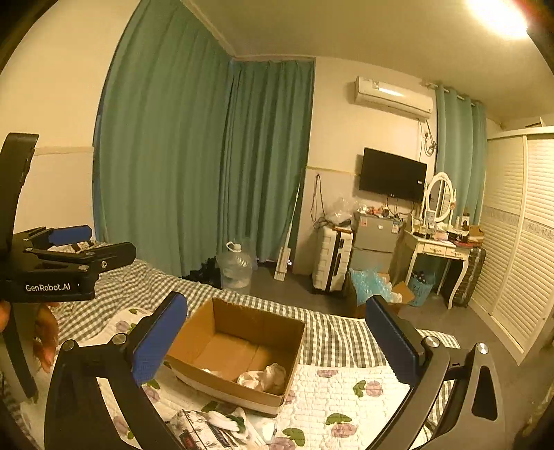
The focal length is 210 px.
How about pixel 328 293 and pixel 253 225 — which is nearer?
pixel 328 293

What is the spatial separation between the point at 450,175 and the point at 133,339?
8.482 feet

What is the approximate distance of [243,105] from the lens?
80.67 inches

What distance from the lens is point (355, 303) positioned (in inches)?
56.76

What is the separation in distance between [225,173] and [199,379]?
2.156 meters

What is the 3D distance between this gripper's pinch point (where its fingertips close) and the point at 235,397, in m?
0.282

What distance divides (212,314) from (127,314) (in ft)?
0.856

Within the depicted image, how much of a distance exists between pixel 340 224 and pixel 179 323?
1815mm

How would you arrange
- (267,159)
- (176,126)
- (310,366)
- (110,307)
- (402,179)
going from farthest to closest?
1. (267,159)
2. (402,179)
3. (176,126)
4. (110,307)
5. (310,366)

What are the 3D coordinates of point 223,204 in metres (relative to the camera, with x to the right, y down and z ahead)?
(-0.575, -0.307, 2.292)

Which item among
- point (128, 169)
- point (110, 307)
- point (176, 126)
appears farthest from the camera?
point (176, 126)

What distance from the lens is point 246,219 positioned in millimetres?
2366

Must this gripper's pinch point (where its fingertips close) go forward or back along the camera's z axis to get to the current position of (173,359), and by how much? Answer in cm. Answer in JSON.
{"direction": "forward", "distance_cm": 15.2}

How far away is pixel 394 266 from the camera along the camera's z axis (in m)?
1.935

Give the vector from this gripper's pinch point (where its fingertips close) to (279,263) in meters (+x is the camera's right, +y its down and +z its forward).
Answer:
(0.037, 0.287, 2.076)

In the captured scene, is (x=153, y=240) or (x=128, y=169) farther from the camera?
(x=153, y=240)

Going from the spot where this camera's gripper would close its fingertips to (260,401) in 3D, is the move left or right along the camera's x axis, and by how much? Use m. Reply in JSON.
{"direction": "left", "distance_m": 0.025}

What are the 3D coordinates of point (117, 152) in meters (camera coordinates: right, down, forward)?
(-0.884, -0.445, 0.887)

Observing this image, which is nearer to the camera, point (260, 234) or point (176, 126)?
point (176, 126)

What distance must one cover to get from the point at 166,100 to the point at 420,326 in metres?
2.678

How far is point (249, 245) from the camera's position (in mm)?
2360

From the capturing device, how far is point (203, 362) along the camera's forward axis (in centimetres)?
38.3

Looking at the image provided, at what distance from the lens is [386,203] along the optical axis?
1.959 metres

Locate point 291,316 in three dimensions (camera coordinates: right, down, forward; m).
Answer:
(0.044, 0.231, 0.558)

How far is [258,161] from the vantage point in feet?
7.124

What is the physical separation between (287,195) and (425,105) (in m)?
1.819

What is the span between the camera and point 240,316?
0.444 meters
